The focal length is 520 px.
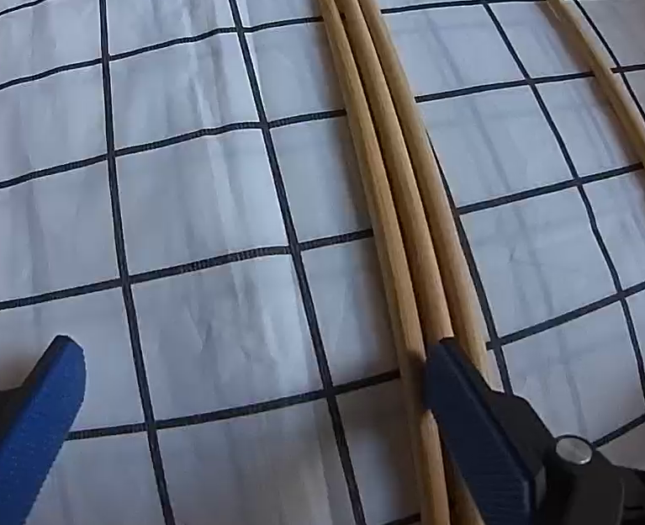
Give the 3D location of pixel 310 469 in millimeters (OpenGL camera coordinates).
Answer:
(-2, -52, -122)

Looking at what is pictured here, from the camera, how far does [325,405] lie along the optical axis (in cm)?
12.7

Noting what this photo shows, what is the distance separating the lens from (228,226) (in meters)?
0.137

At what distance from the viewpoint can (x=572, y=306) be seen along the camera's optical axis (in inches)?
5.51

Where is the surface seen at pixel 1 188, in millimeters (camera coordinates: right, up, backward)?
(-98, 21, -135)

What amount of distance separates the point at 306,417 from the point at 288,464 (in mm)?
13

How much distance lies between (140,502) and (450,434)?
3.02 inches

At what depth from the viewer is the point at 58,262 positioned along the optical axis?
13.1 centimetres

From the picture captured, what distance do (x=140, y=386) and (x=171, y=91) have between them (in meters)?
0.089

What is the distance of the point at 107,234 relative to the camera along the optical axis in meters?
0.134

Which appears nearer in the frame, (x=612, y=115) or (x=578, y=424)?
(x=578, y=424)

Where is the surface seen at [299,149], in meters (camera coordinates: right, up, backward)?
(-0.006, 0.033, -0.147)

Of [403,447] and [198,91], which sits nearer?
[403,447]

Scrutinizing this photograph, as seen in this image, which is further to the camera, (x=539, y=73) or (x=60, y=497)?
(x=539, y=73)

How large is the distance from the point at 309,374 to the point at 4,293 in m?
0.088

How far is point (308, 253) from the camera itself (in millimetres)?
138

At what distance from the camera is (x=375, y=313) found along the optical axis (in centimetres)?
13.5

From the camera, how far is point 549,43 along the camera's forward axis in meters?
0.169

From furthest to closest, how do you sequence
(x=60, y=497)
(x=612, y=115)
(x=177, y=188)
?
1. (x=612, y=115)
2. (x=177, y=188)
3. (x=60, y=497)

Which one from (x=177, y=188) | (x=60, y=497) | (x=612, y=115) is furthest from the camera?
(x=612, y=115)

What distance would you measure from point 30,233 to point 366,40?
0.121m

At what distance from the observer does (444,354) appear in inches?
4.44

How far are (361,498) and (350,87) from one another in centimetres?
11.7
